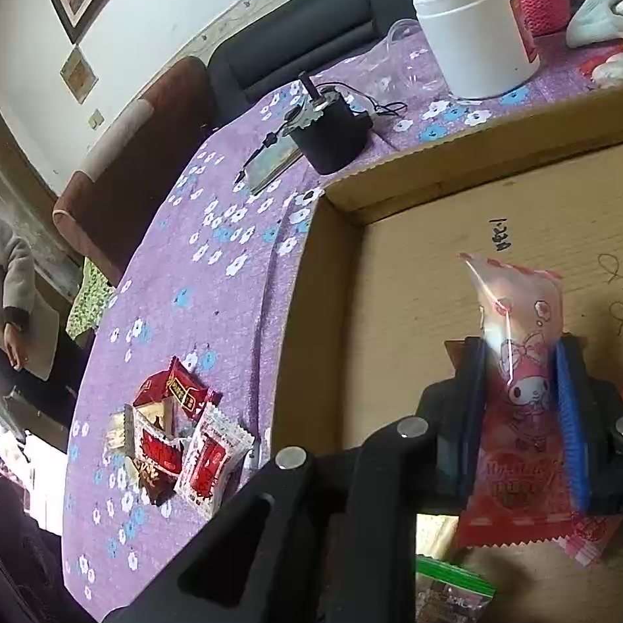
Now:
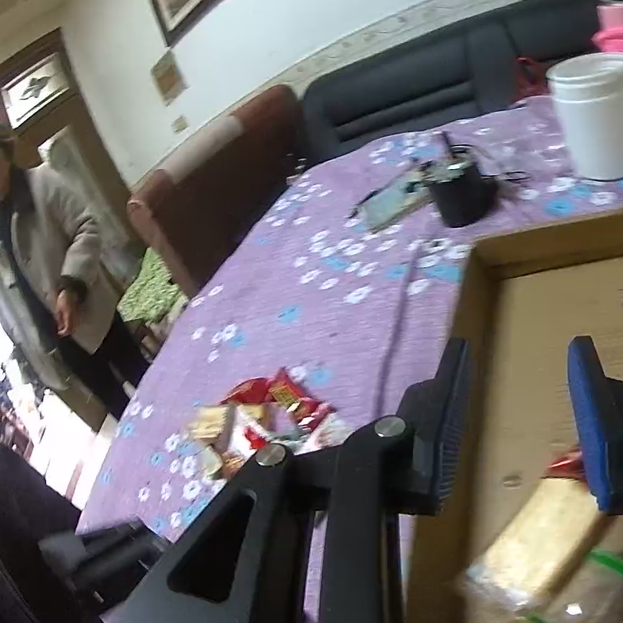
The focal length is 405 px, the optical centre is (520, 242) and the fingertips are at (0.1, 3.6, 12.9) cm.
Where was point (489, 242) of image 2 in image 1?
[342, 184]
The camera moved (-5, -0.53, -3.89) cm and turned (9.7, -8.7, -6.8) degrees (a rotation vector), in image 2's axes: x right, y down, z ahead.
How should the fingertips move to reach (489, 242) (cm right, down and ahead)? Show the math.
In image 1: (342, 184)
Lens distortion: too large to triangulate
Depth by eye ~ 28.6 cm
Right of the camera = (x - centre x) * depth / focal length = (489 - 520) * 28.6 / 405 = -2.2 cm
Down from the camera = (y - centre y) * depth / focal length = (242 - 242) * 28.6 / 405 = 0.0 cm
From the fingertips = (right, down, depth) - fingertips = (-2.2, 0.0, 28.6) - (0.1, 3.6, 12.9) = (-2.3, -3.6, 15.7) cm
Between the fingers? no
